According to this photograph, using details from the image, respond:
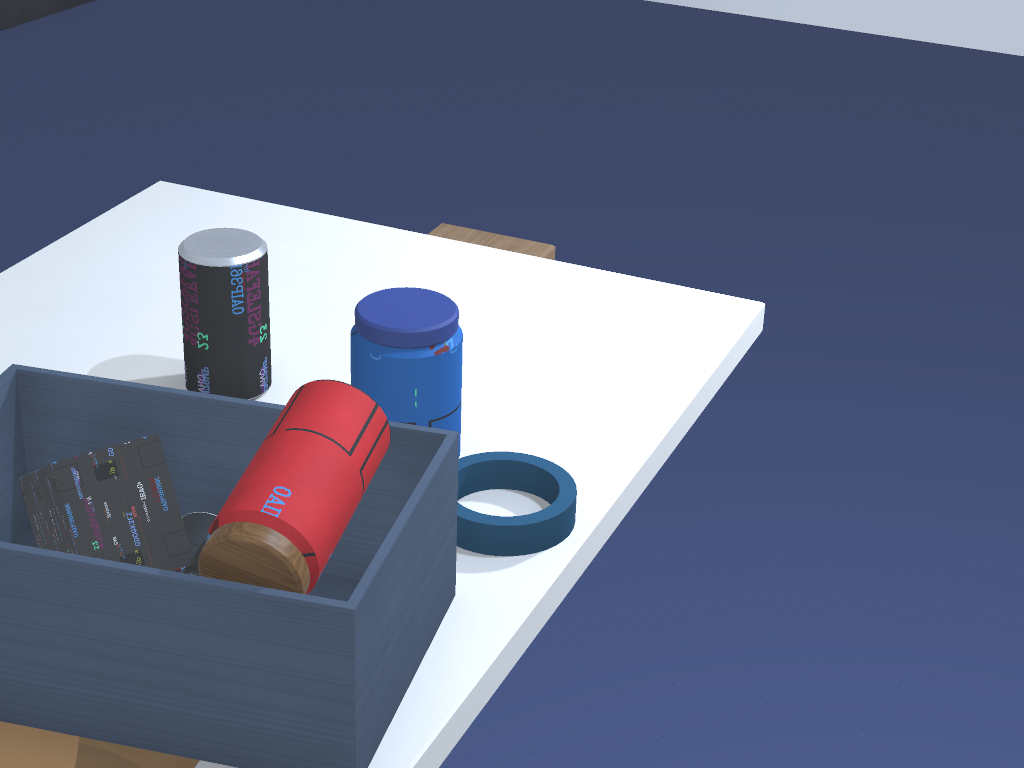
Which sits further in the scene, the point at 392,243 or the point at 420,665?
the point at 392,243

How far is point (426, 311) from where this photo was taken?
128.1 cm

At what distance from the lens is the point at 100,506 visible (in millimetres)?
1057

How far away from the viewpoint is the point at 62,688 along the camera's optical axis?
3.390 feet

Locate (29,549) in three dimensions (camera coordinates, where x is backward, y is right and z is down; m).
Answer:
(-0.998, -0.261, 0.090)

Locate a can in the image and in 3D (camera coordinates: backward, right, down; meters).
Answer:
(225,313), at (-1.364, -0.212, -0.052)

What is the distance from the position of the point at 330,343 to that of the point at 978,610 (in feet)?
4.890

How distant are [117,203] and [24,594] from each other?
3.056 metres

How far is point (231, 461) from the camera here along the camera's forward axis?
1.176 meters

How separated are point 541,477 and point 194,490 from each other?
0.246 meters

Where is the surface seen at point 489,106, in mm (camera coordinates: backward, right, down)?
(-4611, -56, -695)

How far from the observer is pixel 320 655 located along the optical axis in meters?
0.977

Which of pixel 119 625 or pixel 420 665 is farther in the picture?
pixel 420 665

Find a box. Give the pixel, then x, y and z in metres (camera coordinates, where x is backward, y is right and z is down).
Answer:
(110,507), at (-1.059, -0.231, 0.071)

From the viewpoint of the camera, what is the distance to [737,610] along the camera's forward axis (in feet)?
8.754

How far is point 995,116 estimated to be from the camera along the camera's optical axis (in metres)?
4.667

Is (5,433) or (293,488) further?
(5,433)

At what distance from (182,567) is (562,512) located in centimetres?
27.9

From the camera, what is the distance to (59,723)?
1046 mm
